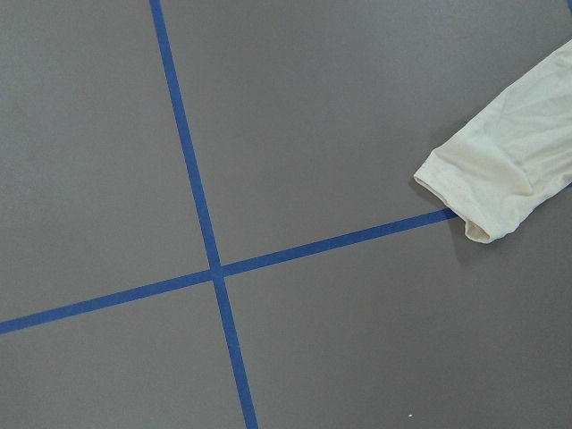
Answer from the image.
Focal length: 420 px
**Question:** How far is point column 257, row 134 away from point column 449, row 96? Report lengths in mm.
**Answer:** distance from point column 257, row 134 to point column 449, row 96 is roughly 183 millimetres

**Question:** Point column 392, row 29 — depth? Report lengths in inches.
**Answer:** Relative to the camera, point column 392, row 29 sits at a depth of 15.7 inches.

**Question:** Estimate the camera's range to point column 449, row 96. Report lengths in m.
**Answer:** Measured from the camera, point column 449, row 96 is 0.391 metres away.

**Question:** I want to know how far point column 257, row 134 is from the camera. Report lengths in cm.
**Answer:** From the lens, point column 257, row 134 is about 38.3 centimetres away.

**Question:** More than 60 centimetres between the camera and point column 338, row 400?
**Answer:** No.

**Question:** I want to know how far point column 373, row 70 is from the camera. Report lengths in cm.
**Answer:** Point column 373, row 70 sits 39.4 centimetres from the camera.

